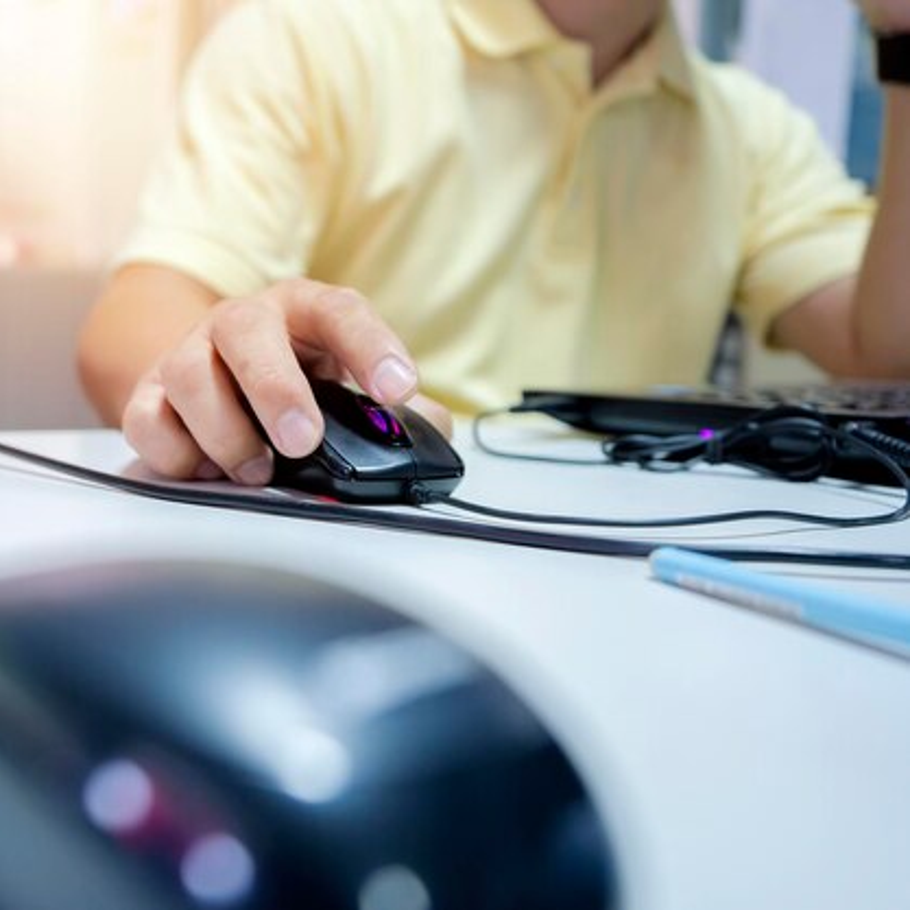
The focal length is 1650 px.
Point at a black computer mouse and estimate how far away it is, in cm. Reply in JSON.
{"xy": [372, 452], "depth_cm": 56.5}
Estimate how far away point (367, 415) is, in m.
0.576
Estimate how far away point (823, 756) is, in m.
0.379
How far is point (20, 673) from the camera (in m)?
0.343
